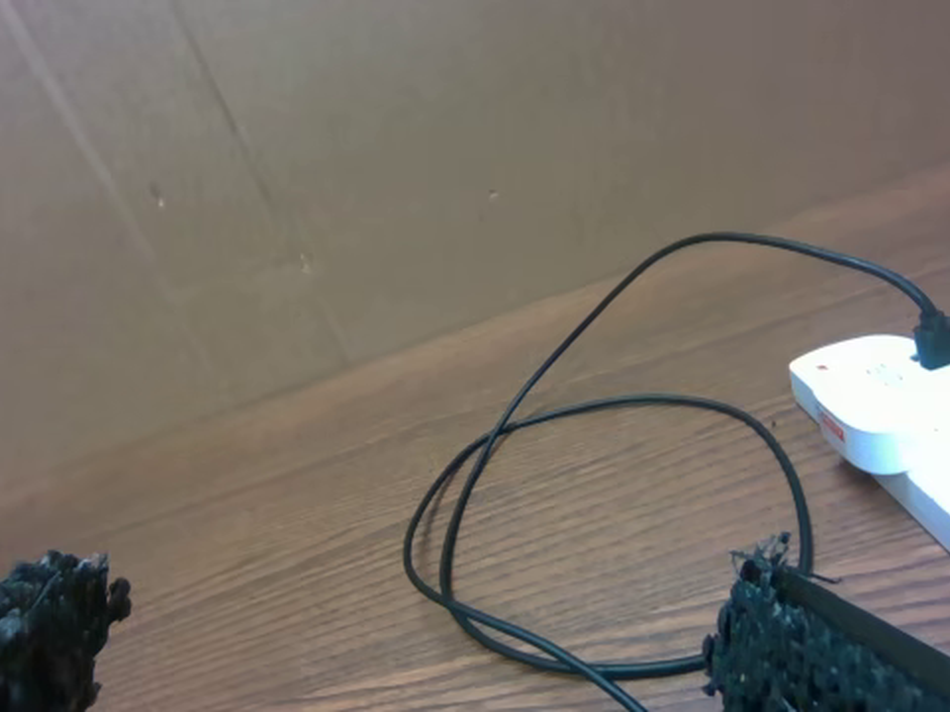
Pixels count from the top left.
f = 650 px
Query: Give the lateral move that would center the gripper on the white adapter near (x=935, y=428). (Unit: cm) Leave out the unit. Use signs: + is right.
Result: 20.5
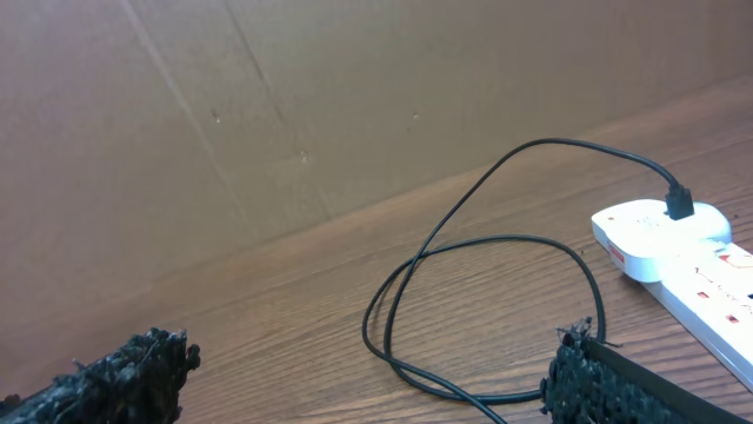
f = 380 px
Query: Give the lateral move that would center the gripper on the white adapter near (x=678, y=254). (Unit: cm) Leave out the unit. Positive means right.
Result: 20.6
